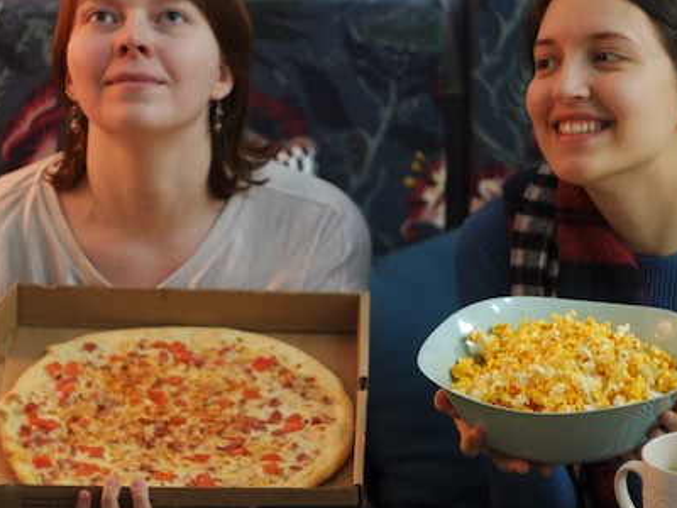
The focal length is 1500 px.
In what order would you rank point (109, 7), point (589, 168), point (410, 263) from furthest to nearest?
point (410, 263)
point (109, 7)
point (589, 168)

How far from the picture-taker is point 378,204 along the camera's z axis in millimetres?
2791

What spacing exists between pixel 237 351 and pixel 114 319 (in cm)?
20

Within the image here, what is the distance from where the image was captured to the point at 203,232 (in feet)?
7.76

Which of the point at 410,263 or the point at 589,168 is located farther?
the point at 410,263

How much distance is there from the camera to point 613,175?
1904 mm

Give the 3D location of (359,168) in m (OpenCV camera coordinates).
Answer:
(0.04, -0.16, 2.78)

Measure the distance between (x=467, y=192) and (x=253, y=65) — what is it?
48 centimetres

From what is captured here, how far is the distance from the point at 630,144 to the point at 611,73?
9 cm

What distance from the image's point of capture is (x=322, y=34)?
9.06 ft

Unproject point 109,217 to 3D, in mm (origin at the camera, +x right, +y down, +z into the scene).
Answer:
(-361, -57, 2357)

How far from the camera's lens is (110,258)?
2.33 m

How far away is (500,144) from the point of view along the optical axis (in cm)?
280

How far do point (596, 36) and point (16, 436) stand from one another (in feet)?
2.88

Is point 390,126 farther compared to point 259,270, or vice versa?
point 390,126

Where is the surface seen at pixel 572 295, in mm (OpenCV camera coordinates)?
(320, 56, 2039)

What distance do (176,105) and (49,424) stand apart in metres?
0.58

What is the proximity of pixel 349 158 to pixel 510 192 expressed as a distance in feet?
2.29

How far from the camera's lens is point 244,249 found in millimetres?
2355

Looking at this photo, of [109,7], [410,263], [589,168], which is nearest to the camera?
[589,168]

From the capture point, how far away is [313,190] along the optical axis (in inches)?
96.2

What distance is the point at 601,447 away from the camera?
60.0 inches
